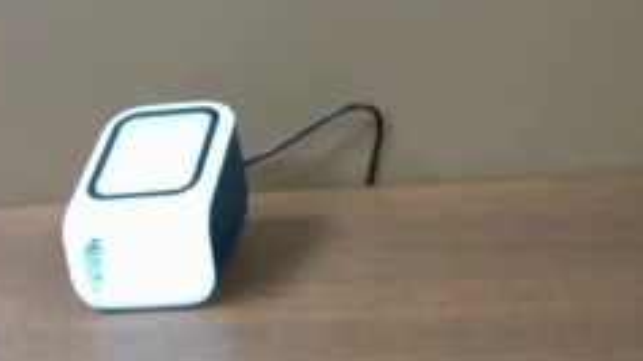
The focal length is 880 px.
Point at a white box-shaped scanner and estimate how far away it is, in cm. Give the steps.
Pixel: (158, 199)
Endpoints: (69, 206), (245, 206)
Size in the image = 245 - 69 = 176 px
Physical size ~ 10.4 cm
Distance from the camera = focal length * physical size / size in the image = 880 * 10.4 / 176 = 52.0 cm
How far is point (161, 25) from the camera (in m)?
0.614
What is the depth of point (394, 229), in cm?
57.1
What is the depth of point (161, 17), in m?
0.611
